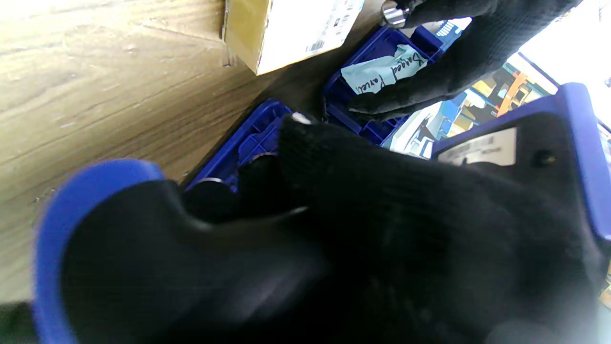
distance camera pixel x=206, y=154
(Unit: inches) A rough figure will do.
13 inches, roughly.
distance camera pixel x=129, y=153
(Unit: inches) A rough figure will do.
9 inches, roughly.
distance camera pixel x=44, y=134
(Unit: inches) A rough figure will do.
6 inches, roughly.
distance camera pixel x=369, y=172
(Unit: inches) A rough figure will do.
3 inches, roughly.
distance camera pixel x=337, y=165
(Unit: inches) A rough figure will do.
3 inches, roughly.
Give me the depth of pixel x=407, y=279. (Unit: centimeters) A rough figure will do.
6 centimeters or so.
